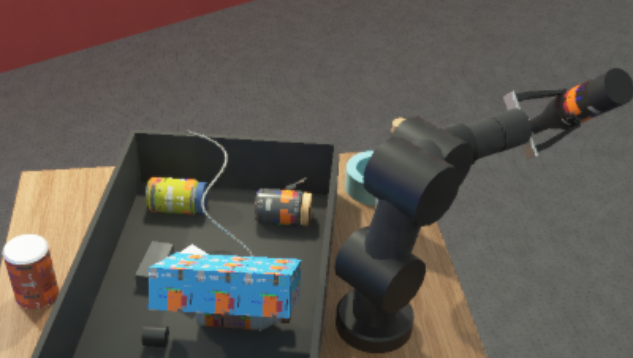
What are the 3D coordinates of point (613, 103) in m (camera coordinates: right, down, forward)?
(0.470, -0.116, 1.410)

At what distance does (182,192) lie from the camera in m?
1.564

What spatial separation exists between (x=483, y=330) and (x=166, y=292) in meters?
1.704

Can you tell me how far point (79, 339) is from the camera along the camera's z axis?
133.6 cm

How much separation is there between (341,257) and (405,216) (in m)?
0.129

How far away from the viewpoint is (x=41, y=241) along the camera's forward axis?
1366 mm

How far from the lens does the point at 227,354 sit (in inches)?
52.08

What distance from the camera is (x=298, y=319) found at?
4.563 feet

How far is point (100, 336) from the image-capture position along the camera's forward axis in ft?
4.406

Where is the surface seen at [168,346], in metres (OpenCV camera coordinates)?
(-0.237, 0.268, 1.332)

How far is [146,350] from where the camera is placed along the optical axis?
1.322m

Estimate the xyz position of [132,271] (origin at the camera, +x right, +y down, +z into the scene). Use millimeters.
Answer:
(-325, 163, 1470)

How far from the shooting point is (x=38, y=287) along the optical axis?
4.471 feet

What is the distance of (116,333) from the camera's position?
1.350m
